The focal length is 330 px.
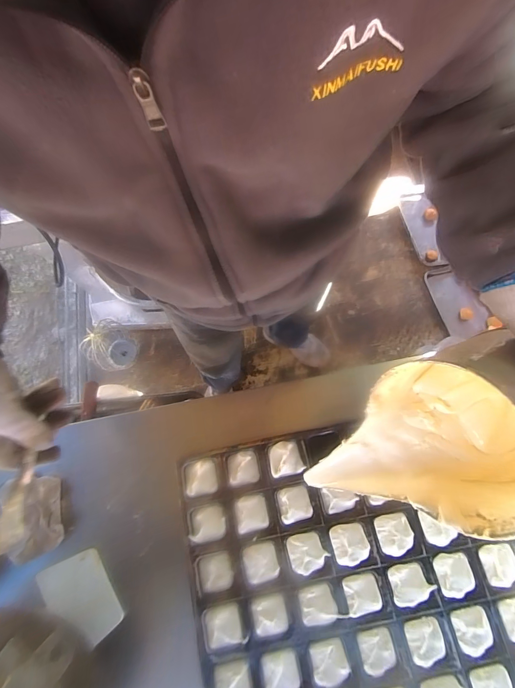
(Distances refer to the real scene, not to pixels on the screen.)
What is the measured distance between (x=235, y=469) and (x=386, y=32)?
1.609ft

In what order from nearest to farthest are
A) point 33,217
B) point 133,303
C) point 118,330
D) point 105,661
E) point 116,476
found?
point 33,217 < point 105,661 < point 116,476 < point 133,303 < point 118,330

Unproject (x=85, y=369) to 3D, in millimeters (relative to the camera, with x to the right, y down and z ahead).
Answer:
(-704, 105, 1367)

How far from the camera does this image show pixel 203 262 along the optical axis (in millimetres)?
277

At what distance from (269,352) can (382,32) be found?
1.151 metres

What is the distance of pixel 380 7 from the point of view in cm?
15.3

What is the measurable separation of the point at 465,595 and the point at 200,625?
1.175ft

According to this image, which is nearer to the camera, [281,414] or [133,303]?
[281,414]

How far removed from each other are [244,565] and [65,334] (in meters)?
1.294

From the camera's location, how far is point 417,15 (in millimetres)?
160

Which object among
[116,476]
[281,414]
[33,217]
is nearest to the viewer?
[33,217]

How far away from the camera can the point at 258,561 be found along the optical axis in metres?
0.470

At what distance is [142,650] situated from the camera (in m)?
0.456

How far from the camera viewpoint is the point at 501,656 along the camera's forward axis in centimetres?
42.8

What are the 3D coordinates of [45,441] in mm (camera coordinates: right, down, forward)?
(-257, 118, 404)

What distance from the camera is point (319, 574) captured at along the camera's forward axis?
0.464 meters

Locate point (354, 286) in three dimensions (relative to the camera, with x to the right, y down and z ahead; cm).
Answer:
(40.4, -23.8, 138.3)

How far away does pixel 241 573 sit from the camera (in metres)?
0.466

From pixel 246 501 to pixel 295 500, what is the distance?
0.234 ft

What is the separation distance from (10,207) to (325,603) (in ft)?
1.857

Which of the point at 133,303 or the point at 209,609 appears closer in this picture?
the point at 209,609

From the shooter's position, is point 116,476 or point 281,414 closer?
point 116,476

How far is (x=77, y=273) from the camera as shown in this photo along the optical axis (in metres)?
1.404
